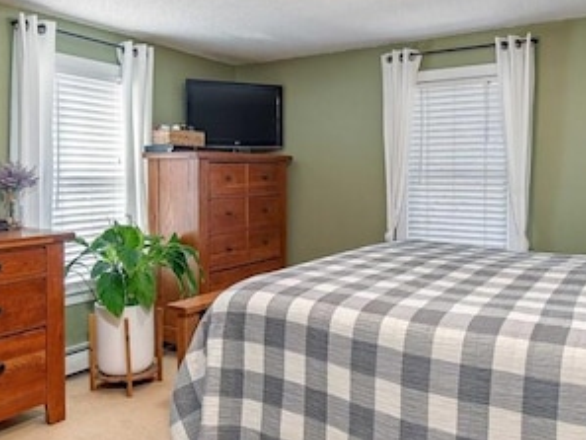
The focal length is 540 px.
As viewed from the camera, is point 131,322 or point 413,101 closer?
point 131,322

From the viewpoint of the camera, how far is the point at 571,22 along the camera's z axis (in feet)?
11.7

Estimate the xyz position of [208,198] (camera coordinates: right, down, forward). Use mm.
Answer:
(-616, -168, 3968)

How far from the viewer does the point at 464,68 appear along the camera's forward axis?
13.0 ft

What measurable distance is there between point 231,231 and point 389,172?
1306mm

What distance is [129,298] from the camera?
3311mm

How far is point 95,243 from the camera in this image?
10.9 ft

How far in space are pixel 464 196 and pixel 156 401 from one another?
2.57 m

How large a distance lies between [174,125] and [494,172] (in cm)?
251

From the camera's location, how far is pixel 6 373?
2728mm

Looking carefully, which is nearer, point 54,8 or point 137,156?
point 54,8

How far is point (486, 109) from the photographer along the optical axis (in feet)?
12.8

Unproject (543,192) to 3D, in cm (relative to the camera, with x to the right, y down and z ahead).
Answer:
(174, -20, 375)

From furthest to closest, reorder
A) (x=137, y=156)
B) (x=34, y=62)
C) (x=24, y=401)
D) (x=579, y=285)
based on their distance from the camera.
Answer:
(x=137, y=156) > (x=34, y=62) > (x=24, y=401) > (x=579, y=285)

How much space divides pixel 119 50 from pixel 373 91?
1.98 meters

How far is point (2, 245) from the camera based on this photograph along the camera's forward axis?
2.65 metres

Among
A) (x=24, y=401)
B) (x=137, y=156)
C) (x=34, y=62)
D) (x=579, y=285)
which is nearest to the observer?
(x=579, y=285)

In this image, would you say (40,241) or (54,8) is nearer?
(40,241)

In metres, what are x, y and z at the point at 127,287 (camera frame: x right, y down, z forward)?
(-0.99, 0.39, 3.27)

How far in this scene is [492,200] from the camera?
3.96 metres

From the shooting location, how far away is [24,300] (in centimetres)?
278

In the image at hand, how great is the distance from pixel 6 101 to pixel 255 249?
207 centimetres

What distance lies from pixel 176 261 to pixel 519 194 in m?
2.35
